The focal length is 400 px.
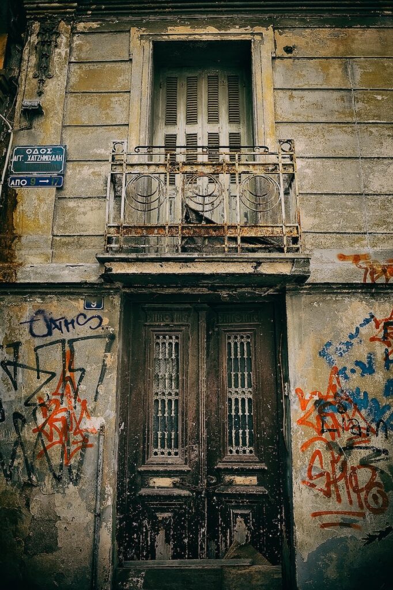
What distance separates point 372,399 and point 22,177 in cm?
467

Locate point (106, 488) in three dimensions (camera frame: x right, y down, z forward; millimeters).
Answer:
(-899, 1940, 3998)

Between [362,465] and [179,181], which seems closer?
[362,465]

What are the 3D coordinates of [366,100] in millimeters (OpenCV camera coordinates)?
(2083, -2387, 4891)

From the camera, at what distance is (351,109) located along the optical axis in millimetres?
4879

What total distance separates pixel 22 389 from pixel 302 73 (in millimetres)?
4996

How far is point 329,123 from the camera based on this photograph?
486 centimetres

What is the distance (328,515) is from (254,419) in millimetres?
1125

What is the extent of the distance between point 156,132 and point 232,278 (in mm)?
2413

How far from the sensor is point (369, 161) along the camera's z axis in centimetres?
474

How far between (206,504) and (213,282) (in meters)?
2.37

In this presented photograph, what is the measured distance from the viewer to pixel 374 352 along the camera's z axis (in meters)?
4.24

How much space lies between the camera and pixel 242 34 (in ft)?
16.7

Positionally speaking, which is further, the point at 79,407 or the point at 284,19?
the point at 284,19

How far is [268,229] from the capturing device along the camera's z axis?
4.20 metres

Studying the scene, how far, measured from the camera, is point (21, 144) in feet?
16.0

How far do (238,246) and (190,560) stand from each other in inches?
128

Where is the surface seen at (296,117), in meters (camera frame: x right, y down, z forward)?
(1.23, -2.18, 4.88)

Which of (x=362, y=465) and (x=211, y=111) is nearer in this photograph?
(x=362, y=465)

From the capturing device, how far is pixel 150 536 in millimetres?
4195

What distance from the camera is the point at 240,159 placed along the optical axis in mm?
5035
